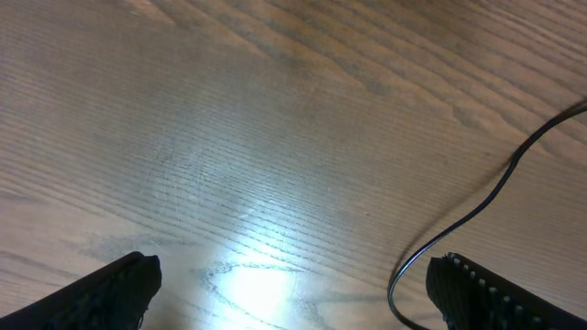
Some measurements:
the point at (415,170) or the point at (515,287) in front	the point at (515,287)
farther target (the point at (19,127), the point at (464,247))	the point at (464,247)
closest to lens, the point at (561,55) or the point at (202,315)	the point at (561,55)
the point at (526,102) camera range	25.7 centimetres
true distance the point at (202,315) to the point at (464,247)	27.7 centimetres
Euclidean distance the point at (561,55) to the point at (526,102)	4.5 centimetres
